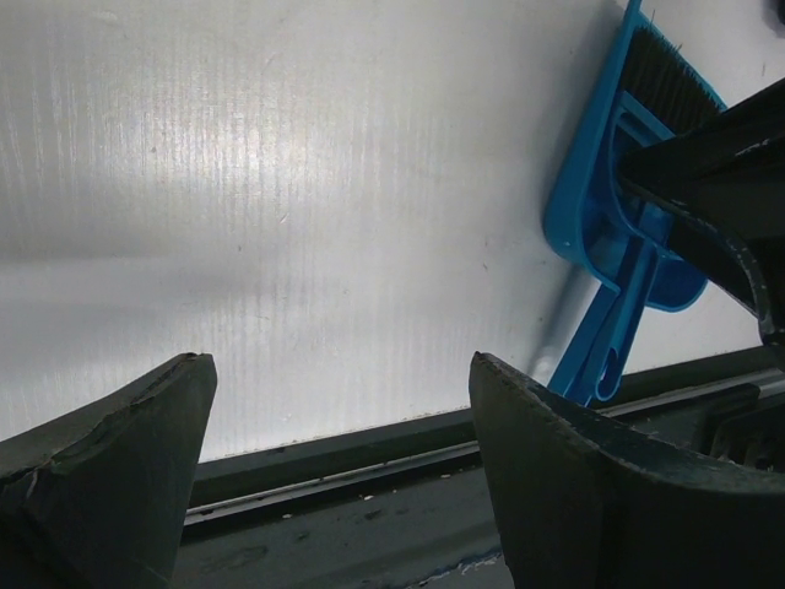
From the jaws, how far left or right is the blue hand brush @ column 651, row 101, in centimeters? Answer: 13.4 right
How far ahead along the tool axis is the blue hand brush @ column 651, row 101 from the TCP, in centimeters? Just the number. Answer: 13.9
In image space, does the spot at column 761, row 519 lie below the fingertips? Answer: yes
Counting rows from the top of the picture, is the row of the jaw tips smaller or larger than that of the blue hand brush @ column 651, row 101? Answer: larger
